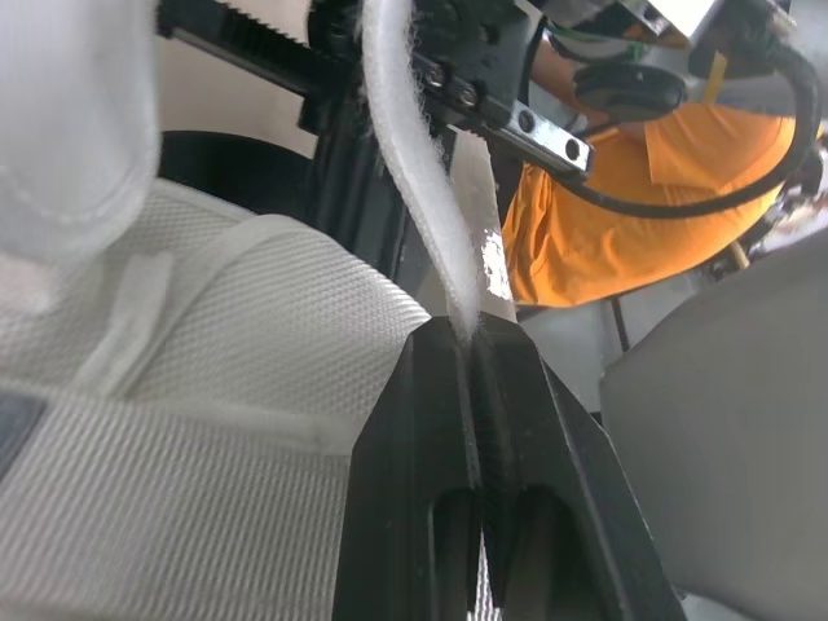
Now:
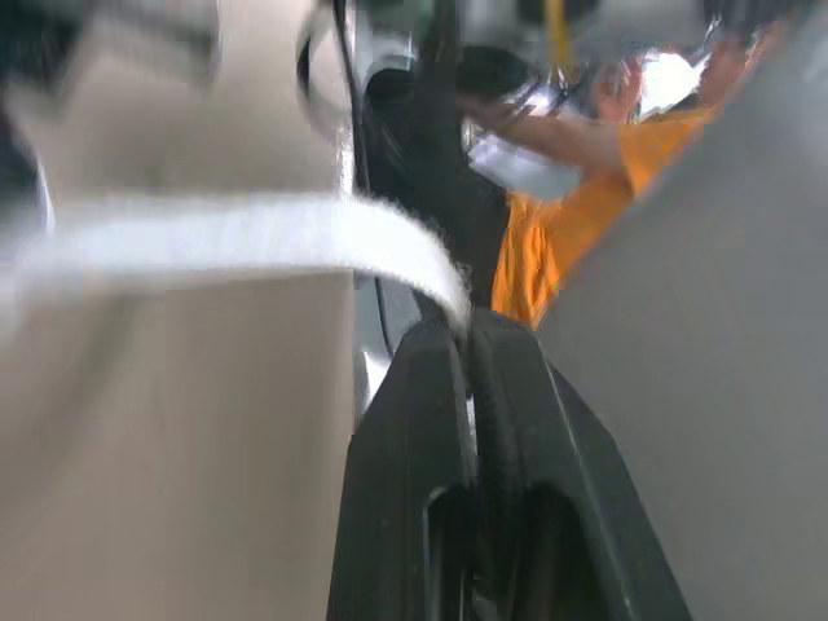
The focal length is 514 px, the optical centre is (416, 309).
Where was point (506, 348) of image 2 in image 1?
on the gripper
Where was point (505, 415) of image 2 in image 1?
on the gripper
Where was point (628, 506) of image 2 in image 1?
on the gripper
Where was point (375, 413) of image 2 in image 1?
on the gripper
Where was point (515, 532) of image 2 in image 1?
on the gripper
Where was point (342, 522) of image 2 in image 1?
on the gripper
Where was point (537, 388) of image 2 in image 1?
on the gripper
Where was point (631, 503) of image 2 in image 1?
on the gripper
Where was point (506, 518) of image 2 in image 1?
on the gripper
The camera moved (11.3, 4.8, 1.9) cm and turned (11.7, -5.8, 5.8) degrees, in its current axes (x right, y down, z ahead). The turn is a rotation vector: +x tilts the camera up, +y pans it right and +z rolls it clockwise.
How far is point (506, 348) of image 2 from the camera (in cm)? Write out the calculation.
In image 1: it moves with the camera, so can't triangulate
Depth by eye: about 7.3 cm
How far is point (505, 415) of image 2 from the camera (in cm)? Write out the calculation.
In image 1: it moves with the camera, so can't triangulate
Depth by eye: about 6.3 cm
